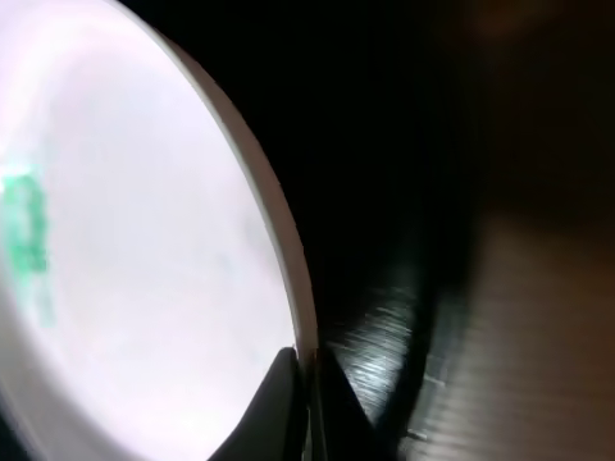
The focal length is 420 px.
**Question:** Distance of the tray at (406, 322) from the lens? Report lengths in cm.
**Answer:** Maybe 14.6cm.

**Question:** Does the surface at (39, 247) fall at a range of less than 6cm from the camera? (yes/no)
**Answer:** no

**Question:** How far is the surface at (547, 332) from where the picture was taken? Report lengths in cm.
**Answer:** Roughly 13.0cm.

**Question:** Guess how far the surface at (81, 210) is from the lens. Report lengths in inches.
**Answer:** Roughly 5.7in from the viewpoint.

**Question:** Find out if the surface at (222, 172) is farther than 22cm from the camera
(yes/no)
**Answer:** no

